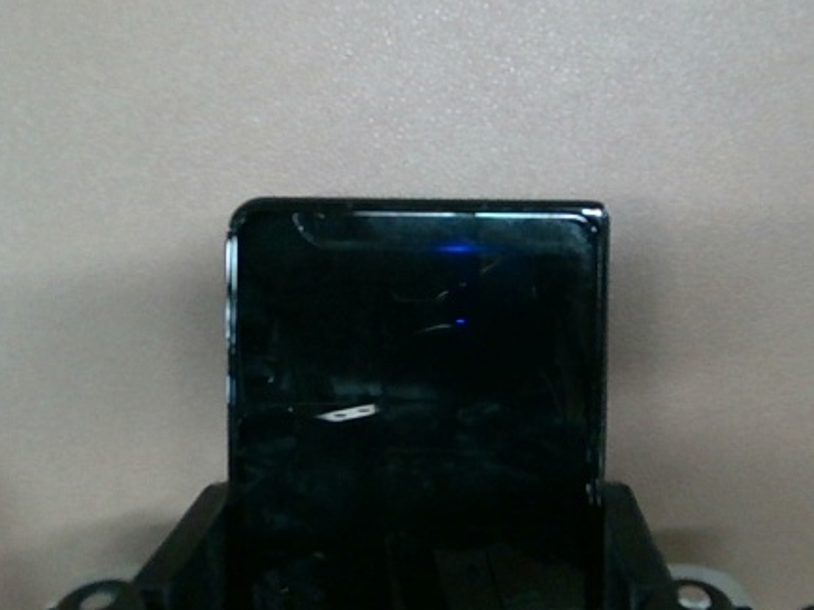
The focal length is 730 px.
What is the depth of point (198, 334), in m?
0.146
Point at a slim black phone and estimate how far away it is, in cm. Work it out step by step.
Pixel: (421, 341)
Edges: (230, 440), (602, 440)
Size in the image = 602 - 230 = 372 px
True size ≈ 6.8 cm
Distance = focal length * true size / size in the image = 730 * 6.8 / 372 = 13.3 cm
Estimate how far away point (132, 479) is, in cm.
14.9
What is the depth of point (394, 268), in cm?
13.2
